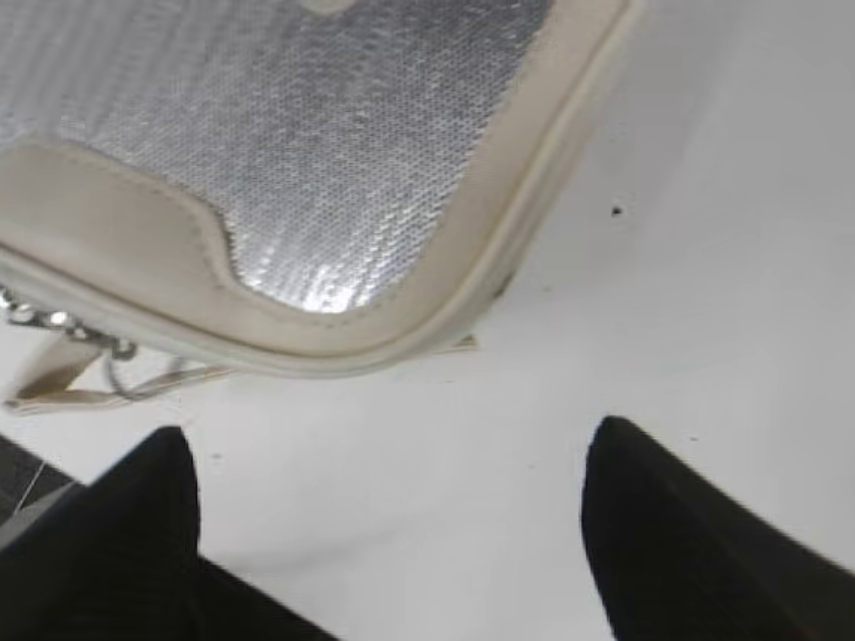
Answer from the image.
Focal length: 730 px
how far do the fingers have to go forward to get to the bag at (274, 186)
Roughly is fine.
approximately 5 cm
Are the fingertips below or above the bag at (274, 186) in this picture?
below
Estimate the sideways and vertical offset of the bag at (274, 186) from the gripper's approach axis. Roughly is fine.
left: 2 cm, up: 4 cm
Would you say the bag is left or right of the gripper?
left
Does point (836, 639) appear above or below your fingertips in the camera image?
below
